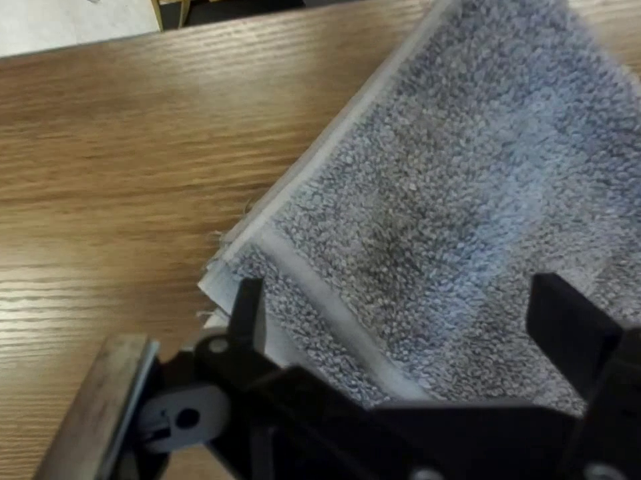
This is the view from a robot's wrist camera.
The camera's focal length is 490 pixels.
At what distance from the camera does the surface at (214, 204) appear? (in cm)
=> 21.6 cm
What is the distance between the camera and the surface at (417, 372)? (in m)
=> 0.198 m
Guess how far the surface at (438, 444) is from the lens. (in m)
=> 0.084 m
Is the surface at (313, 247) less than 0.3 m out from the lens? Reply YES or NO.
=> YES
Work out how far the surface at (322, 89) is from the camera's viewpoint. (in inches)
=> 7.9 in
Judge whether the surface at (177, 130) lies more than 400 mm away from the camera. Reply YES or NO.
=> NO
